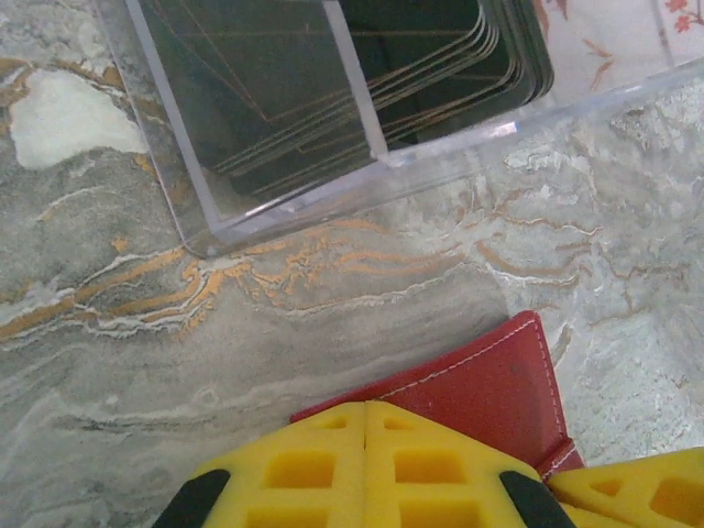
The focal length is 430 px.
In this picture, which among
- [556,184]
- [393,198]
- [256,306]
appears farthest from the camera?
[556,184]

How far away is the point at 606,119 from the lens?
0.592 feet

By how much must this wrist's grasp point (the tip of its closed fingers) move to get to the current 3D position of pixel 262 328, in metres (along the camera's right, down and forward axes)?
(-0.022, -0.021, 0.001)

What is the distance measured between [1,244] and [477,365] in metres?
0.107

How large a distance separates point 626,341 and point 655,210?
2.64 inches

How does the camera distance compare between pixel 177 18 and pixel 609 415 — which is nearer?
pixel 177 18

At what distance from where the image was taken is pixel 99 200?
0.080 m

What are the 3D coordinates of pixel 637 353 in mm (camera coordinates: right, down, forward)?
(114, 36, 174)

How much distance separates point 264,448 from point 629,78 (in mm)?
108

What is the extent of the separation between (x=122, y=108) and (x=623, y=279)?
18.2 centimetres

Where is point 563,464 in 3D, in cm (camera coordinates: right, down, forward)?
(6.1, 6.0, 12.7)

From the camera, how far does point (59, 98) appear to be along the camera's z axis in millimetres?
79

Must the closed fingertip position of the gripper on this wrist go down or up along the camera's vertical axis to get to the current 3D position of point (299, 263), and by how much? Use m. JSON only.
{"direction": "up", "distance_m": 0.035}

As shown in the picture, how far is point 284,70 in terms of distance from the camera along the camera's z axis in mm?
67

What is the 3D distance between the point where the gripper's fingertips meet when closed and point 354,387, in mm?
13

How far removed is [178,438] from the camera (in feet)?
0.272

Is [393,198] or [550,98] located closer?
[550,98]

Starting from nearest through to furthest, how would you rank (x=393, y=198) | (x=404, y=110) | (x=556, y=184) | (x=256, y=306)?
(x=404, y=110) < (x=256, y=306) < (x=393, y=198) < (x=556, y=184)

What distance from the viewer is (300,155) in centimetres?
7.2

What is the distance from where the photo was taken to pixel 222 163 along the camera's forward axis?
0.080 meters

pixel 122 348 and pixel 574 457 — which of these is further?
pixel 574 457

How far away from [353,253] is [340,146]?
46mm

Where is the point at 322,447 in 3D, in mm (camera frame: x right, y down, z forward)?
(-6, 30, 70)

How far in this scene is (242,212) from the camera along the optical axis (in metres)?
0.085

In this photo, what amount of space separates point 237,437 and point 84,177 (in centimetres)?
5.9

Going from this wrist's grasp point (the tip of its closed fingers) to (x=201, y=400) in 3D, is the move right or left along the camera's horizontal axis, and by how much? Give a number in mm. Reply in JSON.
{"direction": "left", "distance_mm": 32}

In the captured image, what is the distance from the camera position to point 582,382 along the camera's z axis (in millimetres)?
152
